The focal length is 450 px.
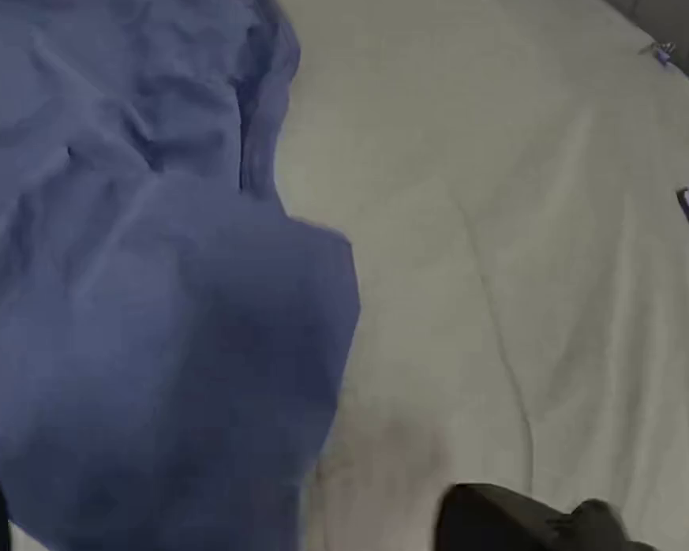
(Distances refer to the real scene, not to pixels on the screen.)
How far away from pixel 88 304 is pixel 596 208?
0.303m

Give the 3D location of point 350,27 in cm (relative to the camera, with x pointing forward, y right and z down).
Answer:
(35.3, 1.5, -21.2)

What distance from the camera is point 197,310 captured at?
170 mm

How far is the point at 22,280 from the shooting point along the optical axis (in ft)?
0.503

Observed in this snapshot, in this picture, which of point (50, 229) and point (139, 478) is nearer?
point (139, 478)

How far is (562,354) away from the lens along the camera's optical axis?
0.205 m

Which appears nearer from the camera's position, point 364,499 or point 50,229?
point 364,499

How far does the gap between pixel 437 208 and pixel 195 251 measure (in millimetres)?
129

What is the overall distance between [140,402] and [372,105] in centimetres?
23.0

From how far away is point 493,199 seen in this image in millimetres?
255

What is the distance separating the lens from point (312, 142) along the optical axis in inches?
9.79

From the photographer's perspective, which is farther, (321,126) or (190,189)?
(321,126)

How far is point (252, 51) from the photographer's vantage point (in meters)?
0.278

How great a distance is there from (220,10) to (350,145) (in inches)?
5.92

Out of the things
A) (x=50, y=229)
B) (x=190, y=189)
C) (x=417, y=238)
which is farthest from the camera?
(x=417, y=238)

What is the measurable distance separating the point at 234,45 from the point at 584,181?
0.846ft

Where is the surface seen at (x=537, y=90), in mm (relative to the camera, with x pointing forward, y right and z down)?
(354, 174, -155)

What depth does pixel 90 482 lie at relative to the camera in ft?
0.409

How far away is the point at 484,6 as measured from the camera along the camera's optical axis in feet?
1.530

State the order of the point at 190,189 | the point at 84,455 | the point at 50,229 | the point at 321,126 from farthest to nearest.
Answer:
the point at 321,126 → the point at 190,189 → the point at 50,229 → the point at 84,455

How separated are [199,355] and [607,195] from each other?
28.9cm

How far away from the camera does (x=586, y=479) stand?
17.3 centimetres

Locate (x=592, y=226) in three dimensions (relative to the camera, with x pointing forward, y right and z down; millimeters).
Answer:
(265, 161, -30)
